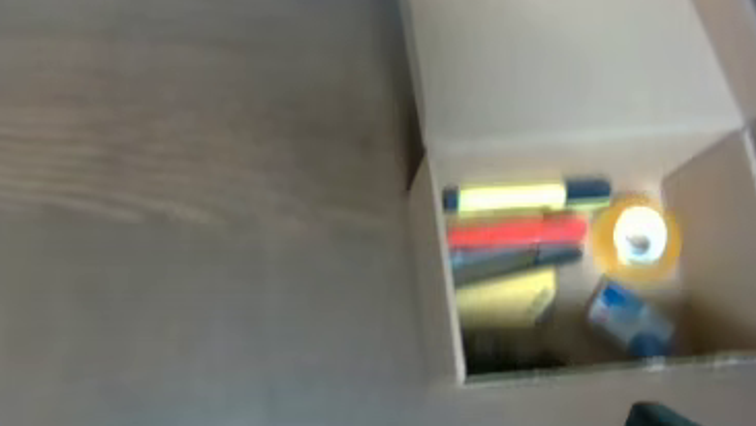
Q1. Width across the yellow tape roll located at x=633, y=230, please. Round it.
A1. 6 centimetres

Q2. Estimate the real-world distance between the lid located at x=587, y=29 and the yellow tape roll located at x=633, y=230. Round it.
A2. 14 centimetres

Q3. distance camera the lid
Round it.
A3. 43 centimetres

